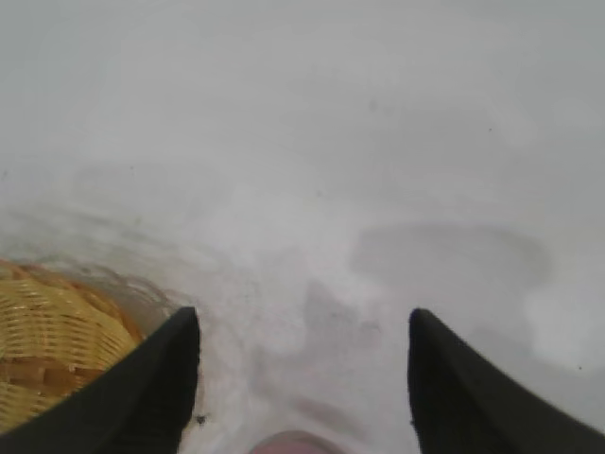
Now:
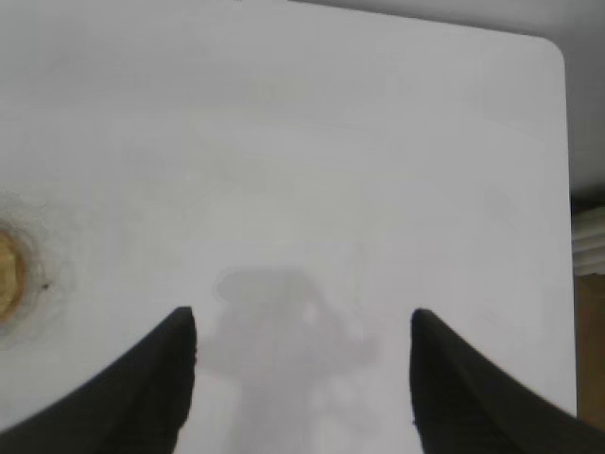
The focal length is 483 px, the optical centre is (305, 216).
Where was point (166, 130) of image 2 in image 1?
[420, 188]
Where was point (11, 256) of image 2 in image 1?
hidden
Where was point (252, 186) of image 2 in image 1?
[587, 326]
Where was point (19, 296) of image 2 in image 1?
hidden
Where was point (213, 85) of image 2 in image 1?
[521, 105]
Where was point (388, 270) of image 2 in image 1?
out of view
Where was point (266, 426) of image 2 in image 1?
out of view
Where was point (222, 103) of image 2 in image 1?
[537, 142]
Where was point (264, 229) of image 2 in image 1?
out of view
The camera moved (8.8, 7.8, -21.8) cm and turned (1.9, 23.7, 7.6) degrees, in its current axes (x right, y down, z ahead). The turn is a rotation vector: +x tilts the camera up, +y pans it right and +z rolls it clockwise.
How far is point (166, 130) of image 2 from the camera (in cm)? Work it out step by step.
Match in image 1: (420, 188)
Lens distortion: small
With the camera's turn undone = (420, 188) rotated by (-1.9, -23.7, -7.6) degrees = (214, 203)
Parallax in y = 203 - 130 = 73 px
Pixels from centre = 203 - 216 = -13 px
Depth = (focal length · move down - pixels from centre · move ahead) / parallax = (483 · 7.8 - (-13) · (-21.8)) / 73 = (3767.4 - 283.4) / 73 = 3484 / 73 = 47.7 cm
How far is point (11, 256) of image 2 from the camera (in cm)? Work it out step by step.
Match in image 1: hidden, so can't triangulate
Depth ≈ 42.6 cm
